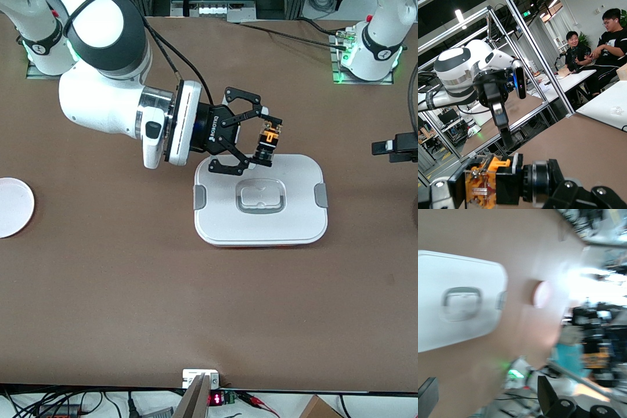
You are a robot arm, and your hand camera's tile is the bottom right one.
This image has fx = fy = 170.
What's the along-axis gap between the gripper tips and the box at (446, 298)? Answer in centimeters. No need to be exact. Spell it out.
Twenty-six centimetres
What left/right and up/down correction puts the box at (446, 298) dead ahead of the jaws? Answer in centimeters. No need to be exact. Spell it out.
Left by twelve centimetres and up by eight centimetres
